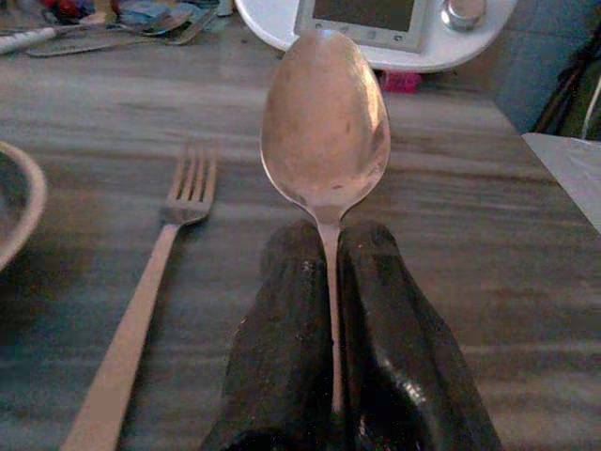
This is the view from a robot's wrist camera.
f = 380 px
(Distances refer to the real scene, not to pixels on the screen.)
how far is it pixel x=216, y=181 to pixel x=48, y=26
Roughly is fine.
Answer:
35cm.
Pixel x=314, y=163 — depth? Roughly is fine.
Answer:
12cm.
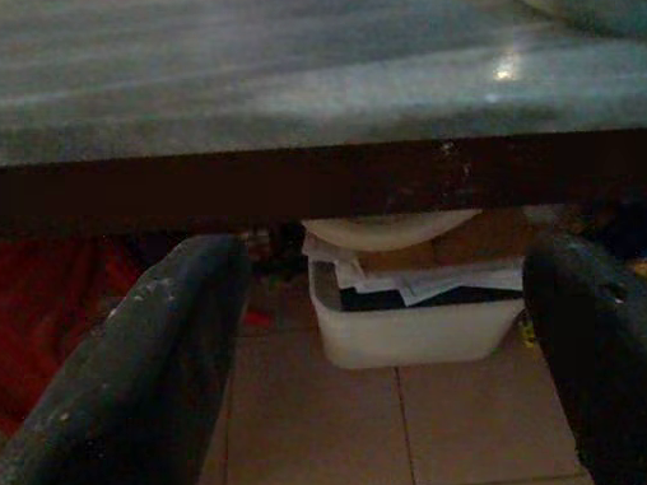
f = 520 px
how far is it pixel x=582, y=397 to pixel x=99, y=65
Roughly is fine.
Answer:
17cm.
Pixel x=582, y=397 — depth? Roughly is fine.
Answer:
8cm.
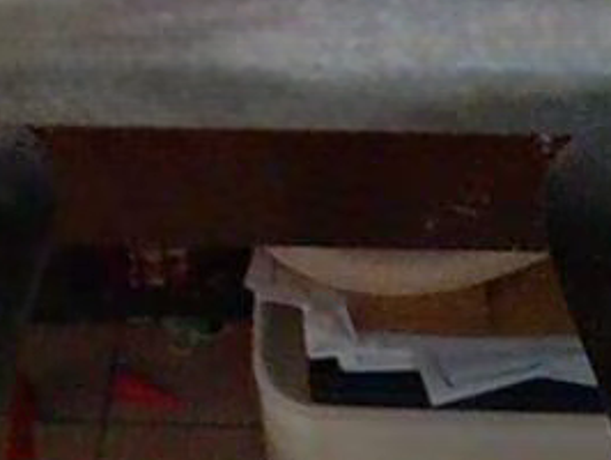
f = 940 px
how far is it pixel x=538, y=109 to pixel x=200, y=106
Roughly is fine.
Answer:
6cm.
Pixel x=389, y=24 — depth? Roughly is fine.
Answer:
17cm.
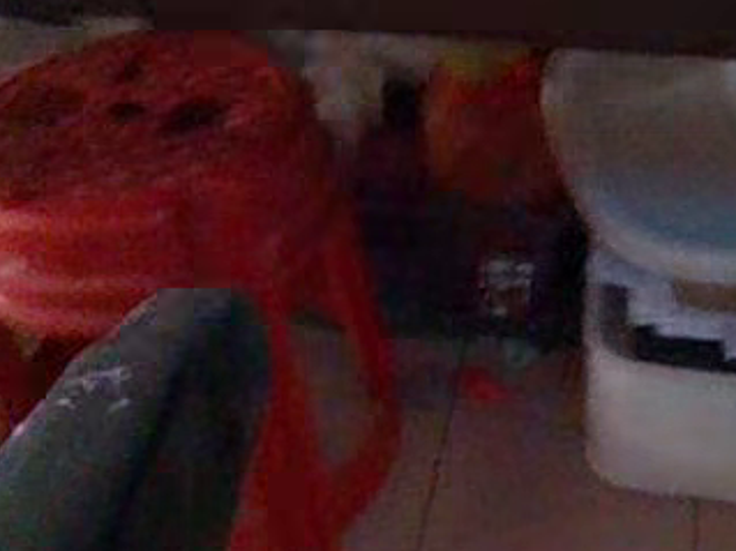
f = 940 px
how far is it pixel x=74, y=522 to pixel x=114, y=201
Roughly is fine.
Answer:
59cm.
Pixel x=220, y=151 — depth? Roughly is fine.
Answer:
67cm.
